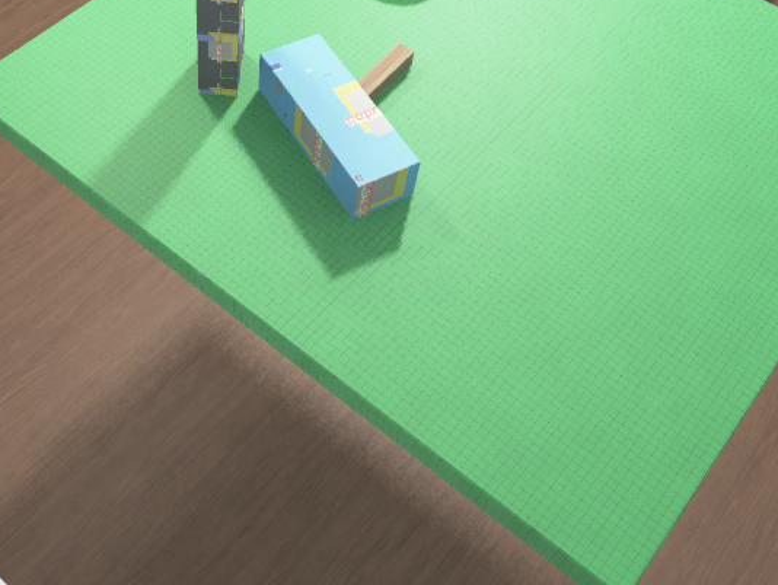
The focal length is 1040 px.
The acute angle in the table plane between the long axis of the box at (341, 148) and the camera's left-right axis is 58 deg.
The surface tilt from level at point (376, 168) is 0 deg.
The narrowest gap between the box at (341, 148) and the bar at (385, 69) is 6 millimeters.
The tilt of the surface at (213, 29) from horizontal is 90 deg.
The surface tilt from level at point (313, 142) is 89 deg.
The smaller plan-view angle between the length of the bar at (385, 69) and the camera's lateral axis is 55 deg.
